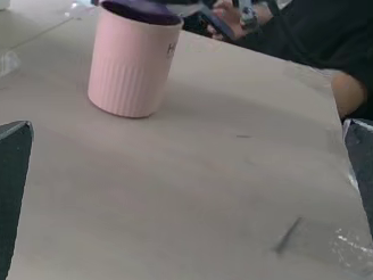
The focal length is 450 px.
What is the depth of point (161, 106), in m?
0.470
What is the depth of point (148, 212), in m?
0.316
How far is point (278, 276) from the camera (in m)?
0.287
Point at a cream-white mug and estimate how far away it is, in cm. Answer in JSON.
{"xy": [132, 60], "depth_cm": 40.2}
